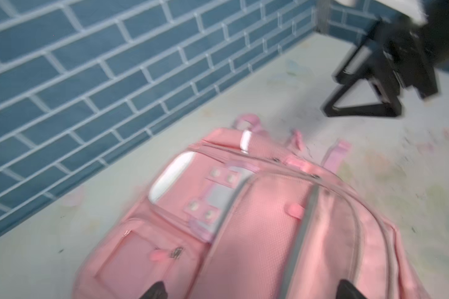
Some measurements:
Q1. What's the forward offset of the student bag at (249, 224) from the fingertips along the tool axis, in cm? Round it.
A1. Estimated 13 centimetres.

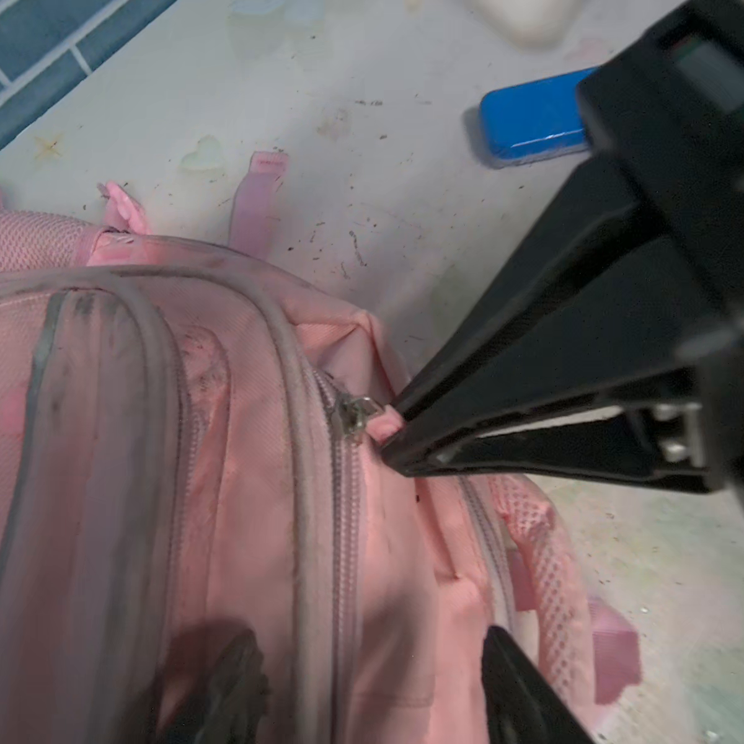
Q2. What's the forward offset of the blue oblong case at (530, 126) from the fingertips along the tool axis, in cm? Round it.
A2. Estimated 26 centimetres.

